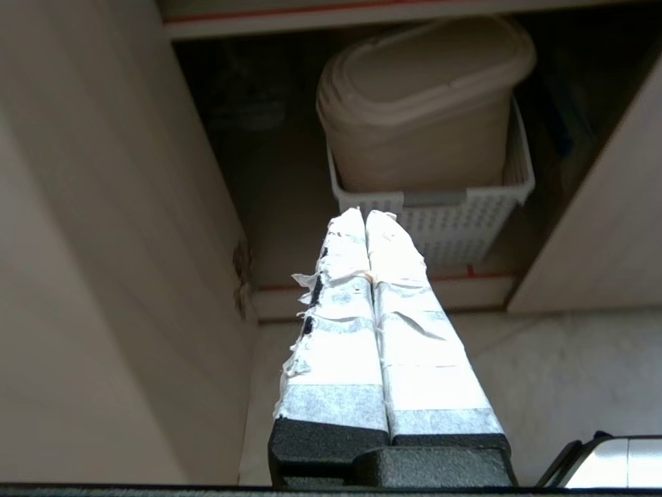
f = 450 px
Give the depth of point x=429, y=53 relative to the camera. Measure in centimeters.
Point x=429, y=53 sits about 50.2cm away.
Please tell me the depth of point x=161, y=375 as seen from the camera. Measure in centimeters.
About 38.8cm from the camera.
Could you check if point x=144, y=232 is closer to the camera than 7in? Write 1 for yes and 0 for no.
0
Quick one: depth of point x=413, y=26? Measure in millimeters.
Close to 525mm.
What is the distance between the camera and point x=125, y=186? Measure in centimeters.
I'd say 33.2cm.
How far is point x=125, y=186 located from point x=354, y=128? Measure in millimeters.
Just about 260mm.
